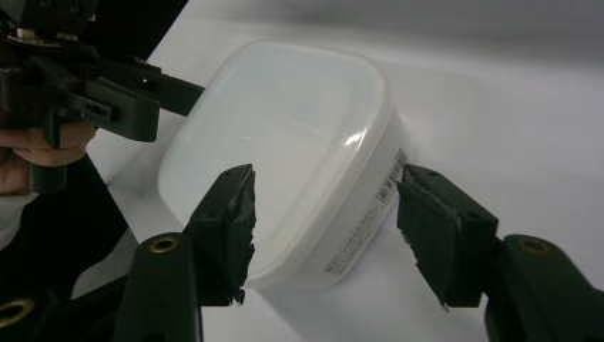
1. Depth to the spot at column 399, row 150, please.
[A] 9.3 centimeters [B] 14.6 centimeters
[B] 14.6 centimeters
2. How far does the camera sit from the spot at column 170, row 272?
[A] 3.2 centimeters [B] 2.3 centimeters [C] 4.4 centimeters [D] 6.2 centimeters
[D] 6.2 centimeters
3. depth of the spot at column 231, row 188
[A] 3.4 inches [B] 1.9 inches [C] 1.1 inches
[A] 3.4 inches
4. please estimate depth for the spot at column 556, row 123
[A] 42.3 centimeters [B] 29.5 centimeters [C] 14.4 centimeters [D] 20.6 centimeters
[C] 14.4 centimeters
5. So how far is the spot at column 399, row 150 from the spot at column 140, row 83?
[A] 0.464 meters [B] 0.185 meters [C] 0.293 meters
[B] 0.185 meters
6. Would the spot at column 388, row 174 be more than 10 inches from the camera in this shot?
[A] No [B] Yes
[A] No
